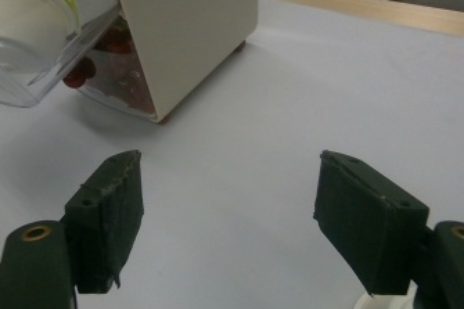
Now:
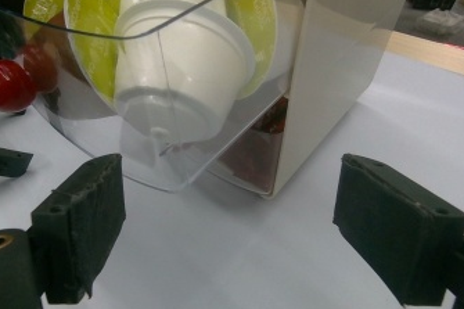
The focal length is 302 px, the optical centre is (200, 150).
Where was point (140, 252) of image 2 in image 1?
[56, 180]
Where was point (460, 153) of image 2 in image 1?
[331, 74]
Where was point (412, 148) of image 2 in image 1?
[292, 75]
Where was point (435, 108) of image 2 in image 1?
[318, 42]
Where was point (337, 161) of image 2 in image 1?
[228, 92]
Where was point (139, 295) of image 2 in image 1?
[53, 210]
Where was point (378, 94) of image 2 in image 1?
[273, 37]
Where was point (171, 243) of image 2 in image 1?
[82, 170]
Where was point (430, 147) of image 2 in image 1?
[307, 73]
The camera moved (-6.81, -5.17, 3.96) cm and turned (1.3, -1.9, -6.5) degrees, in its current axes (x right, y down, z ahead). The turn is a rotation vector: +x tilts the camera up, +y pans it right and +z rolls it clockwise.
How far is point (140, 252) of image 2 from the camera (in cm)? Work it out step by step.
In image 1: (56, 180)
Lens distortion: small
Without the rotation = (56, 180) rotated by (-1.3, 1.9, 6.5) degrees = (65, 171)
Shift in y = 171 - 252 = -81 px
Pixels from centre = 171 - 150 = 21 px
Depth = (focal length · move down - pixels from centre · move ahead) / shift = (302 · (-5.17) - 21 · 3.96) / (-81) = (-1561.34 - 83.16) / (-81) = -1644.5 / (-81) = 20.3 cm
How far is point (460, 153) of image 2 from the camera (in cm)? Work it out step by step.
In image 1: (331, 74)
Lens distortion: small
Without the rotation = (331, 74) rotated by (-1.3, 1.9, 6.5) degrees = (350, 96)
Shift in x = 350 - 460 = -110 px
Pixels from centre = 350 - 200 = 150 px
Depth = (focal length · move right - pixels from centre · move ahead) / shift = (302 · (-6.81) - 150 · 3.96) / (-110) = (-2056.62 - 594) / (-110) = -2650.62 / (-110) = 24.1 cm
